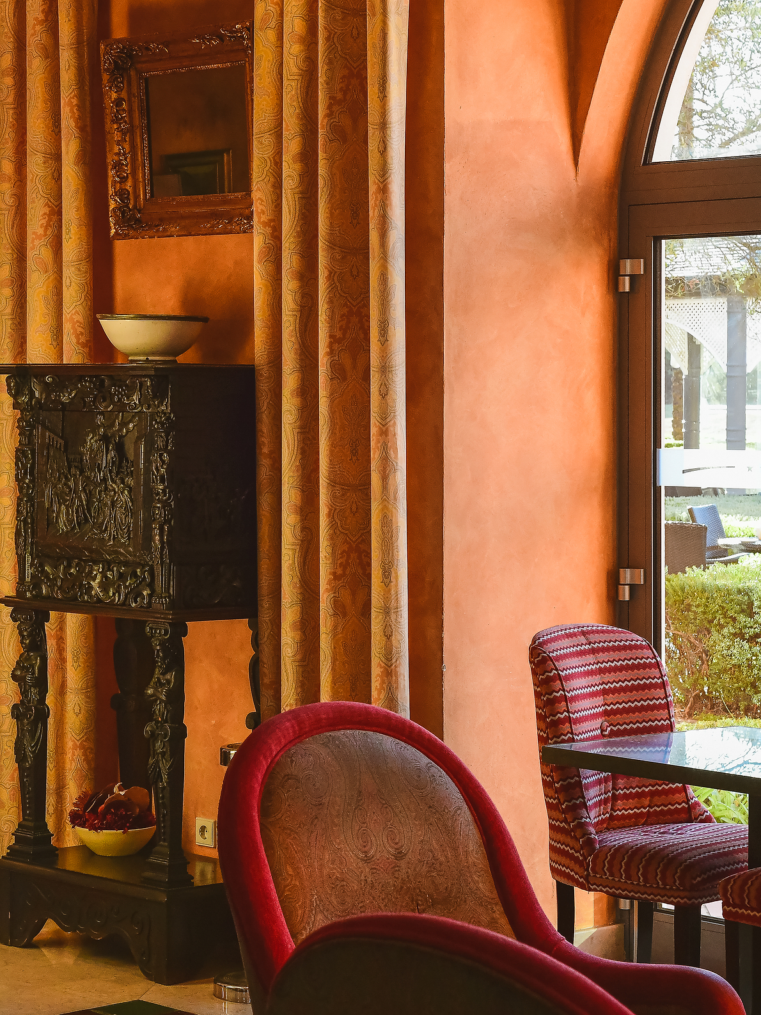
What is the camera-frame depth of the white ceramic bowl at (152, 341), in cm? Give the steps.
Edge pixels: (96, 316), (208, 319)
Real size parallel to the image plane ~ 33.3 cm
Apparent size = sqrt((208 - 96)**2 + (319 - 316)**2) = 112 px
Focal length ~ 1850 px
Depth = focal length * real size / apparent size = 1850 * 33.3 / 112 = 550.0 cm
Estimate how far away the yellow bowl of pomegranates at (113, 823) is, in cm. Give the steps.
Edge pixels: (70, 818), (156, 818)
Real size parallel to the image plane ~ 26.5 cm
Apparent size = 156 - 70 = 86 px
Depth = focal length * real size / apparent size = 1850 * 26.5 / 86 = 570.1 cm
